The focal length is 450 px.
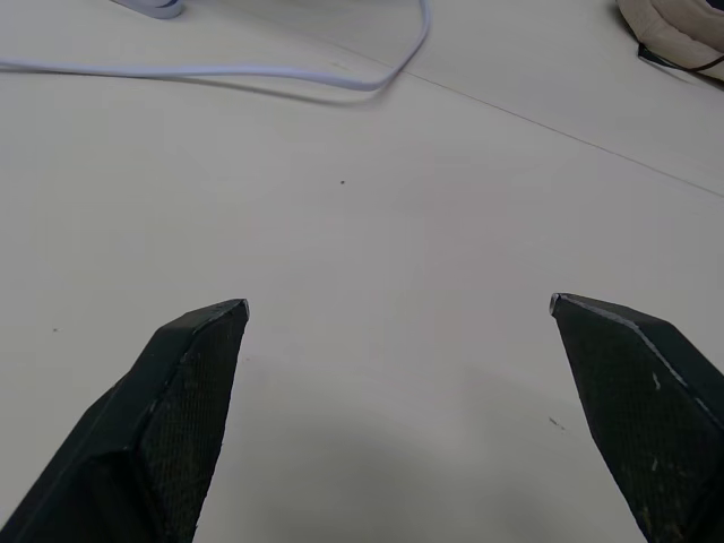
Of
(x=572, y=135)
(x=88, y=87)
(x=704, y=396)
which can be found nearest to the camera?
(x=704, y=396)

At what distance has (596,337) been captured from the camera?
0.085 metres

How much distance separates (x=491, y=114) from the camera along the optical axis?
10.79 inches

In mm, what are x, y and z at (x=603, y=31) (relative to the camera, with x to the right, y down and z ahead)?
(222, -216, 396)

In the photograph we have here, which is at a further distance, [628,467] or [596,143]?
[596,143]

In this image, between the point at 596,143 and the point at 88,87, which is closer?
the point at 88,87

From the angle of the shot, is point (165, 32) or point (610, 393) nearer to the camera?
point (610, 393)

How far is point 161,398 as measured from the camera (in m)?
0.062

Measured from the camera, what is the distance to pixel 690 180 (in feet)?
0.920

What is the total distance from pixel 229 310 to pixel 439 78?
248mm

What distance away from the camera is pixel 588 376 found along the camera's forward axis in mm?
87

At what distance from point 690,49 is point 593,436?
40.4cm

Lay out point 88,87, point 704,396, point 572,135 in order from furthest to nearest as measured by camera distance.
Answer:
point 572,135
point 88,87
point 704,396

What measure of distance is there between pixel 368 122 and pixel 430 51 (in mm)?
102

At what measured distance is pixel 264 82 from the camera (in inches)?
9.73

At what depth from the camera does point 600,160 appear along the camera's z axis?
0.271 meters

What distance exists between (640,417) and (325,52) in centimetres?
26.9

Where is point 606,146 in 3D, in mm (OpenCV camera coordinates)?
(160, -80, 282)

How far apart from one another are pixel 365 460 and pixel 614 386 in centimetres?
5.3

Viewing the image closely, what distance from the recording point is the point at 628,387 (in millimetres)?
74

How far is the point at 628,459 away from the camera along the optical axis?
7.4cm

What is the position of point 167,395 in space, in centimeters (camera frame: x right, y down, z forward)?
(-2.7, 1.8, 6.4)

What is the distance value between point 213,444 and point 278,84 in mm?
217
